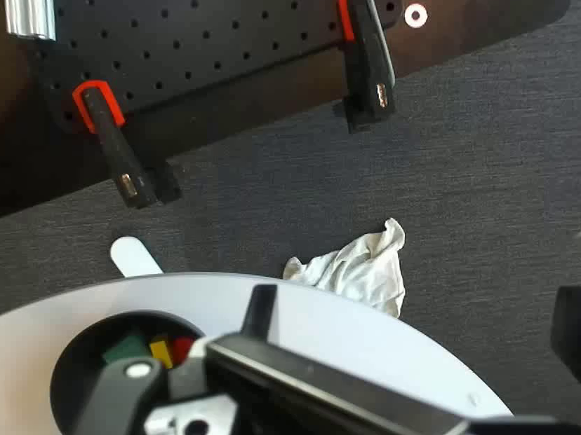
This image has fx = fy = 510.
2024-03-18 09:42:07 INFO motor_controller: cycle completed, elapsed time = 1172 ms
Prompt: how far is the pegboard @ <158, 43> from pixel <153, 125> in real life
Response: 6.5 centimeters

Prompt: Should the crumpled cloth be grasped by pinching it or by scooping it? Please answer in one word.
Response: Pinching

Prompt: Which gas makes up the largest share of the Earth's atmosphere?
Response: Nitrogen

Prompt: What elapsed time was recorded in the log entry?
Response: 1172 ms

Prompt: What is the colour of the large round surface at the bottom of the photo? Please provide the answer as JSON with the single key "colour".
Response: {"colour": "white"}

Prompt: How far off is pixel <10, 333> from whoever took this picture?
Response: 56.6 centimeters

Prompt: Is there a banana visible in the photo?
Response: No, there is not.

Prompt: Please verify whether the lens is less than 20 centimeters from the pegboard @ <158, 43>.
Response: no

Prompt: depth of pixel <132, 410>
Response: 9.9 centimeters

